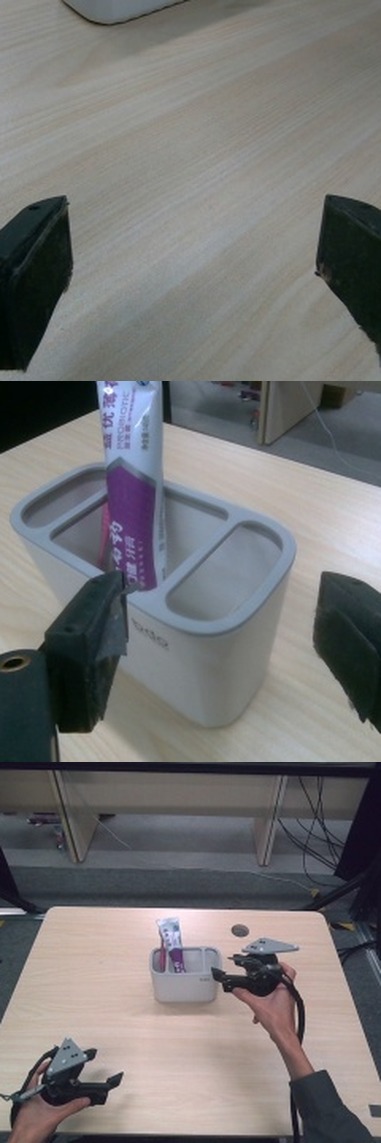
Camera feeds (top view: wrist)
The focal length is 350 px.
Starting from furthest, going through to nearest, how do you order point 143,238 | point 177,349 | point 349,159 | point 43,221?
point 349,159
point 143,238
point 177,349
point 43,221

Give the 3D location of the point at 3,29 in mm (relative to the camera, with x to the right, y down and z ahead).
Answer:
(-125, -108, 221)

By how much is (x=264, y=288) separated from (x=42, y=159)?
0.12 meters

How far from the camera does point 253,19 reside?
0.899 ft

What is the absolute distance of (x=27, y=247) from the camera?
0.07 meters

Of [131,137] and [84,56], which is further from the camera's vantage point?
[84,56]

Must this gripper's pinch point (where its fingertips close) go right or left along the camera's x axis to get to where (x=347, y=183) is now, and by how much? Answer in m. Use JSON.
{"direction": "right", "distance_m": 0.079}

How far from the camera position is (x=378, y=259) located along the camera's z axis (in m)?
0.08

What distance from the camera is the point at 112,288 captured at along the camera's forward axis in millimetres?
133

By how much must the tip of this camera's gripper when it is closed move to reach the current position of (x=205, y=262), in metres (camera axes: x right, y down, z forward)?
(0.004, 0.023, 0.032)

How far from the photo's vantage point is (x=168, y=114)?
195mm

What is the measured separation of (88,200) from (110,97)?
0.07 m

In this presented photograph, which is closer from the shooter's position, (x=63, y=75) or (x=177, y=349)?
(x=177, y=349)

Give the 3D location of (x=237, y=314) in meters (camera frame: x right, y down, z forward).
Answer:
(0.018, 0.048, 0.135)

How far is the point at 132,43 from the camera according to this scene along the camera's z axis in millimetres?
232

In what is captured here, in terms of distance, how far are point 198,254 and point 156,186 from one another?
3.9cm

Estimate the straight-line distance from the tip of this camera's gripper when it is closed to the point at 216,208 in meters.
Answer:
0.05

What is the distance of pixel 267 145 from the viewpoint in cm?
19.3

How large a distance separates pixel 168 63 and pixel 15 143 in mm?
110

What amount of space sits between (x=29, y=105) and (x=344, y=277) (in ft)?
0.56

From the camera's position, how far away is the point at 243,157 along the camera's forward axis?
18.5cm

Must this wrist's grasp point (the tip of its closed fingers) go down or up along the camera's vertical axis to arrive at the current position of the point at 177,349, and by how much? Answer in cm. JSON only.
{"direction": "down", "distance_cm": 5.0}

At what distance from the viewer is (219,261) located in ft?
0.48

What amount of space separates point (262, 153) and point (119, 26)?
0.14 metres

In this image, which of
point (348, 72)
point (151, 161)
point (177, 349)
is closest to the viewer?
point (177, 349)

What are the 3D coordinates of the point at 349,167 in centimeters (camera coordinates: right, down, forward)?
(8.6, -1.3, 19.2)

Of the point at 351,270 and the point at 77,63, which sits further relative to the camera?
the point at 77,63
